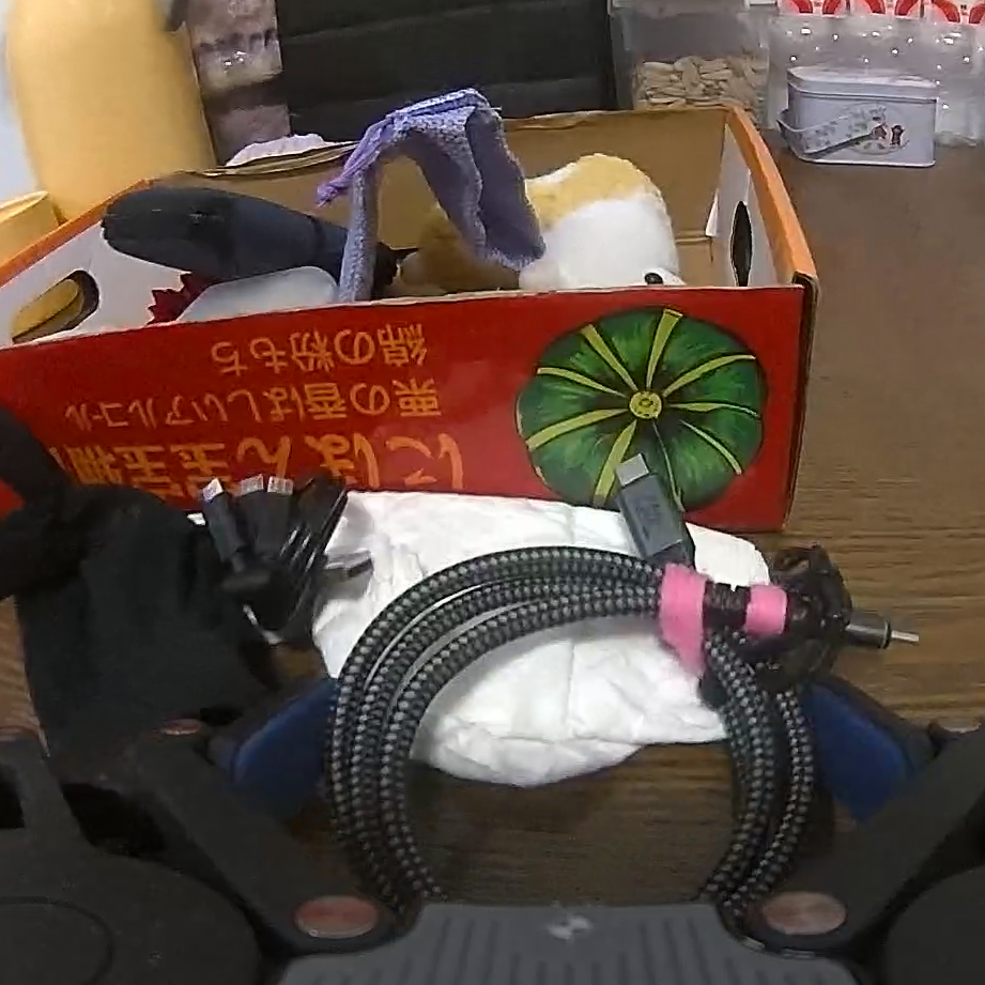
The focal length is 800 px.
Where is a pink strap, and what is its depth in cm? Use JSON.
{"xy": [680, 586], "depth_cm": 14.4}
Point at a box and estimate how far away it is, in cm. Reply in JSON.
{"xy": [520, 394], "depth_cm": 18.7}
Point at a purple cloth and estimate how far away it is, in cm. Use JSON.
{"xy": [455, 137], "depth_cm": 19.4}
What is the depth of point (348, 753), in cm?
12.2
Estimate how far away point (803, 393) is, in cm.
18.2
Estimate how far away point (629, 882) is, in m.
0.133
